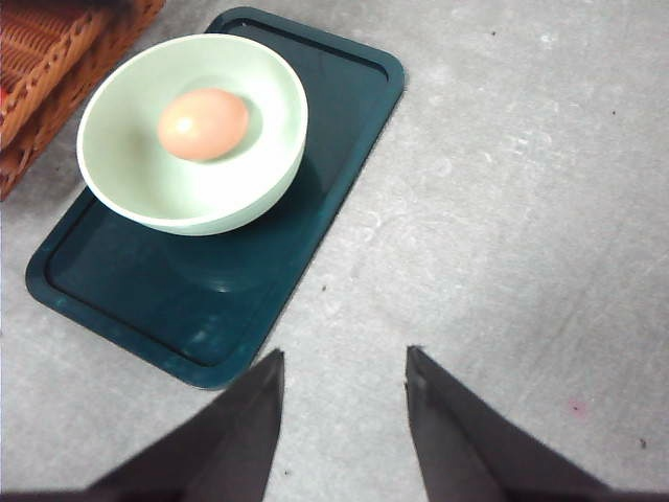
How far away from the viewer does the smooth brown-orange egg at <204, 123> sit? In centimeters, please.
29.9 centimeters from the camera.

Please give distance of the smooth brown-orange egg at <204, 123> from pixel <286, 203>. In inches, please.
About 2.8 inches, straight-line.

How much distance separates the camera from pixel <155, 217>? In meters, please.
Maybe 0.280 meters.

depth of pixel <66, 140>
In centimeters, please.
Its depth is about 35.0 centimeters.

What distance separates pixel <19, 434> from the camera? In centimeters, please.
27.4 centimeters, roughly.

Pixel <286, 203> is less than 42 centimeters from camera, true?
yes

